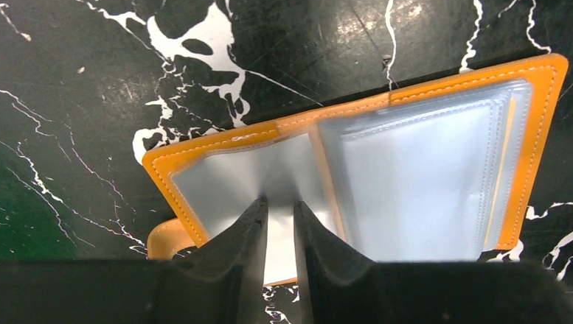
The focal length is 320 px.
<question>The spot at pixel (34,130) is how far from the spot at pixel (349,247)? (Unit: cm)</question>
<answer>Roughly 13.0 cm.</answer>
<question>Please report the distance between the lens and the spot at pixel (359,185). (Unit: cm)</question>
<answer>Roughly 12.9 cm.</answer>
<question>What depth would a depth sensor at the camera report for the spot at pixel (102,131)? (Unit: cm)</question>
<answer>Roughly 12.7 cm.</answer>
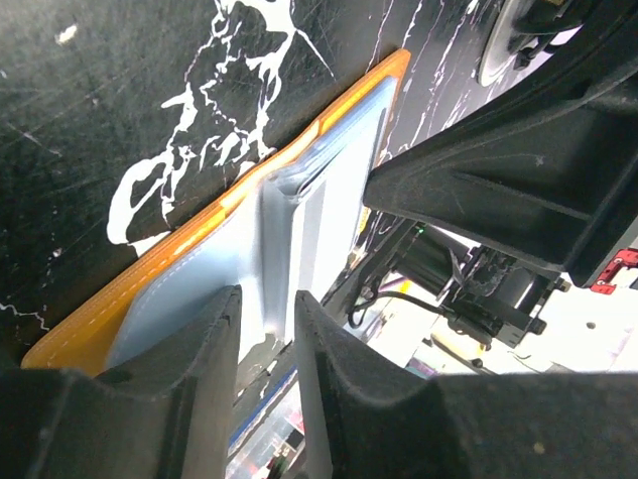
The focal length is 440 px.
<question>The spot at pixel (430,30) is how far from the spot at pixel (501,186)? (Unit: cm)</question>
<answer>Roughly 7.0 cm.</answer>
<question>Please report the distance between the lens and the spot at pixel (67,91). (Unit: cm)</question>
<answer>Roughly 6.0 cm.</answer>
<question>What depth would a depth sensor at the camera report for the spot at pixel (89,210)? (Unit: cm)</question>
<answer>Roughly 7.6 cm.</answer>
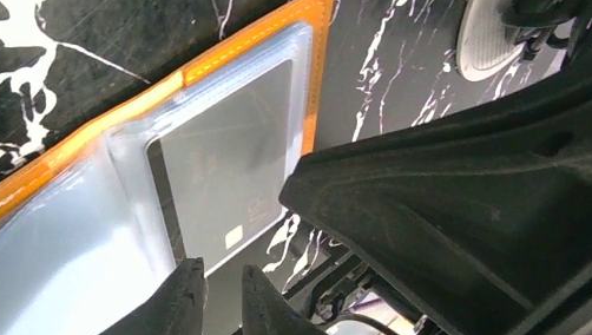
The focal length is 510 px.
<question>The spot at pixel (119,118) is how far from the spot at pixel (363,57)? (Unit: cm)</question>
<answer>Roughly 12.4 cm.</answer>
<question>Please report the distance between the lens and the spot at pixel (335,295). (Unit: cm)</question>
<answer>Roughly 42.5 cm.</answer>
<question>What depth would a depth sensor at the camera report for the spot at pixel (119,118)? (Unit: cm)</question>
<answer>Roughly 12.8 cm.</answer>
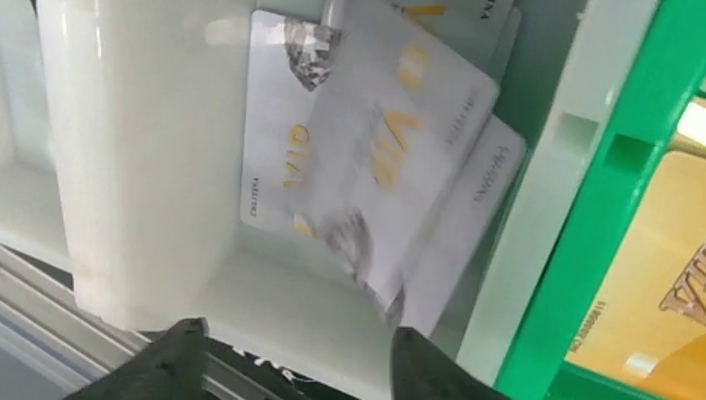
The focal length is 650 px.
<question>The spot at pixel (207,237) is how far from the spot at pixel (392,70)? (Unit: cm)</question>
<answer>Roughly 9.2 cm.</answer>
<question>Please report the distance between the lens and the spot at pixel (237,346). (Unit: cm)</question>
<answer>Roughly 24.3 cm.</answer>
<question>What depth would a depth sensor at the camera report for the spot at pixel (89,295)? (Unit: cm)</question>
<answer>Roughly 20.2 cm.</answer>
